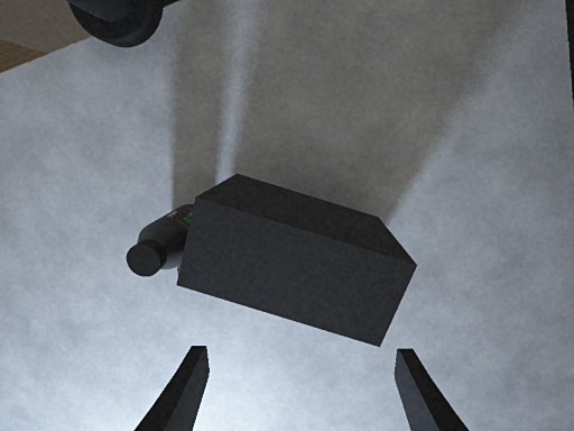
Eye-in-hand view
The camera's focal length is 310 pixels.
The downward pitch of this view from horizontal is 74 degrees.
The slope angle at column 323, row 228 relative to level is 90 degrees.
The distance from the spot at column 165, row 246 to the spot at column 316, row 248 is 5.5 in.
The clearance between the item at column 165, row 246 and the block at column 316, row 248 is 0.6 in.
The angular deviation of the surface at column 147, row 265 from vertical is 90 degrees.
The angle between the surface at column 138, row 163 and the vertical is 90 degrees.
